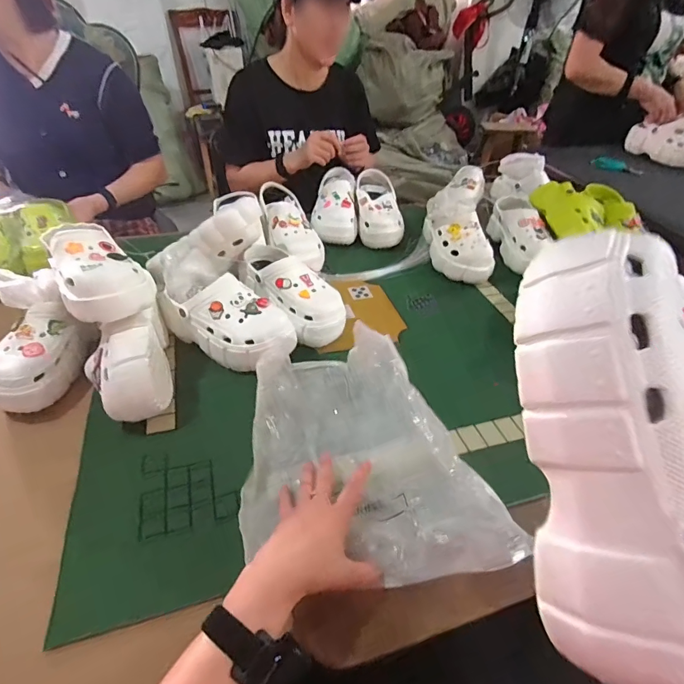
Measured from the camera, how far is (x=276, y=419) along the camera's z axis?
1.847ft

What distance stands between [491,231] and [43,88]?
119.3 centimetres

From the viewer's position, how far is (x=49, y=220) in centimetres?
86.1

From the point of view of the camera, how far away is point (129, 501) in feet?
1.645

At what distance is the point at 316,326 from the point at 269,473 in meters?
0.258

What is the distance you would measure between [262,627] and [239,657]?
24mm

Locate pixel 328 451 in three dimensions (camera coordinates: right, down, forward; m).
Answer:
(-0.017, 0.144, 0.545)

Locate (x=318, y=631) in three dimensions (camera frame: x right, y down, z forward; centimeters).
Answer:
(-2.3, 28.7, 41.0)

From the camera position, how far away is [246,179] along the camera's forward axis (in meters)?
1.163

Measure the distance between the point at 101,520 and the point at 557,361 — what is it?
50.9cm

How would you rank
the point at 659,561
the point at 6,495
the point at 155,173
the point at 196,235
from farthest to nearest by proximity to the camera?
the point at 155,173 > the point at 196,235 > the point at 6,495 > the point at 659,561

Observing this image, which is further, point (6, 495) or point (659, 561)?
point (6, 495)

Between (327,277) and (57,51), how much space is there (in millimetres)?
895

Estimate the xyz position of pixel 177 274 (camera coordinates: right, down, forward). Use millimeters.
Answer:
(-267, -110, 674)

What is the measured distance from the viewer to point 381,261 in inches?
40.86

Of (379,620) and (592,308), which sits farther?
(379,620)

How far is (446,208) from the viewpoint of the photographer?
3.148ft

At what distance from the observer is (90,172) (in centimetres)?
110.1

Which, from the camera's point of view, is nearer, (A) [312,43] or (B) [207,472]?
(B) [207,472]

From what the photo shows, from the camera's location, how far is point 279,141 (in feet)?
3.764

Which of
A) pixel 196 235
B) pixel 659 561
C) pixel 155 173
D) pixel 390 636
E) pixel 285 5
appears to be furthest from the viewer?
pixel 155 173

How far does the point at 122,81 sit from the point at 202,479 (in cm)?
112.3

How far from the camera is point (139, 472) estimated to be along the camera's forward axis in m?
0.536
